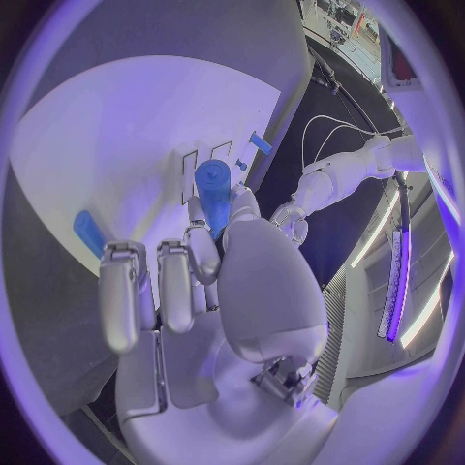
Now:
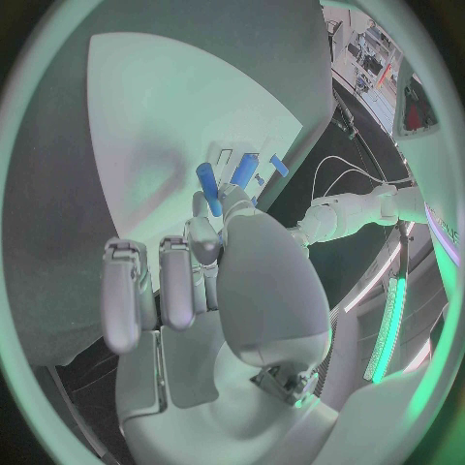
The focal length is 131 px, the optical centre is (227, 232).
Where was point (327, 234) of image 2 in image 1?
[324, 201]
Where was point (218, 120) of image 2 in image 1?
[168, 125]
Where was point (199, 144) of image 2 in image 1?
[153, 163]
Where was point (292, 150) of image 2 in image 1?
[273, 122]
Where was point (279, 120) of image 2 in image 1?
[251, 94]
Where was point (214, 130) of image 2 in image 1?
[167, 138]
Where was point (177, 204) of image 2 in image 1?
[152, 230]
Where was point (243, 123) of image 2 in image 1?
[204, 114]
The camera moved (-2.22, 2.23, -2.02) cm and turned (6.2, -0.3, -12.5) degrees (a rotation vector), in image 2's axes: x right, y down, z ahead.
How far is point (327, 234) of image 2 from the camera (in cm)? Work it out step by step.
Same point in image 1: (324, 201)
Lens distortion: too large to triangulate
Estimated depth ≈ 31.0 cm
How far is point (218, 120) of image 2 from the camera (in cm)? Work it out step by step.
Same point in image 1: (168, 125)
Lens distortion: too large to triangulate
Estimated depth ≈ 11.2 cm
